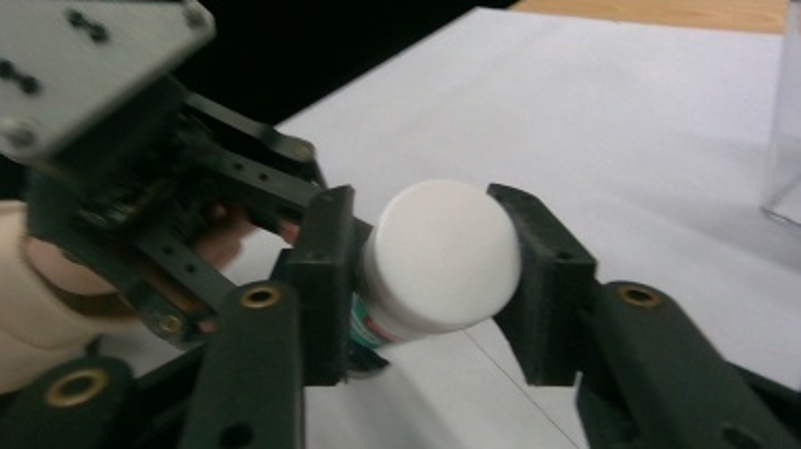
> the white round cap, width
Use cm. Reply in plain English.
Just about 2.8 cm.
